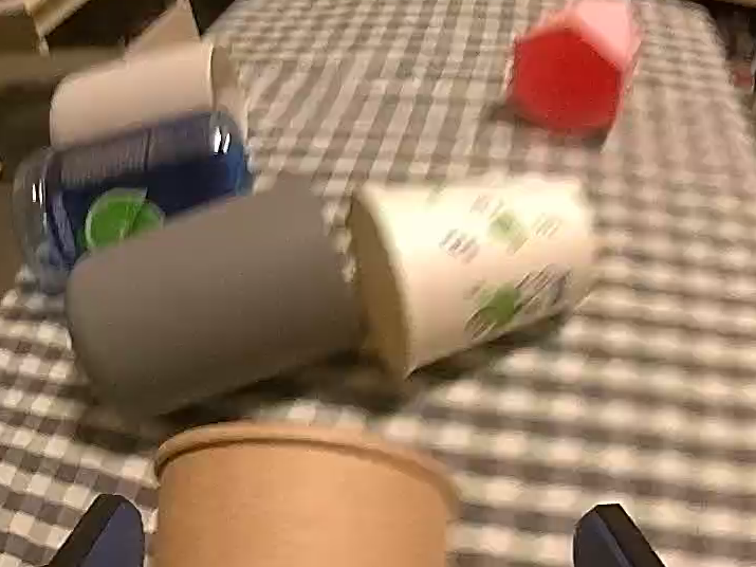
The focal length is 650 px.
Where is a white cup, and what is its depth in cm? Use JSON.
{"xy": [458, 267], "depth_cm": 21.5}
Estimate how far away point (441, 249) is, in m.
0.21
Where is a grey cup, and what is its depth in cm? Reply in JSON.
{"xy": [235, 295], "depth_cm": 22.0}
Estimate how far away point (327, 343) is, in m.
0.24
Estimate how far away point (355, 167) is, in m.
0.34
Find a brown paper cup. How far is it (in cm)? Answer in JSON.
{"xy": [299, 544], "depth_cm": 14.2}
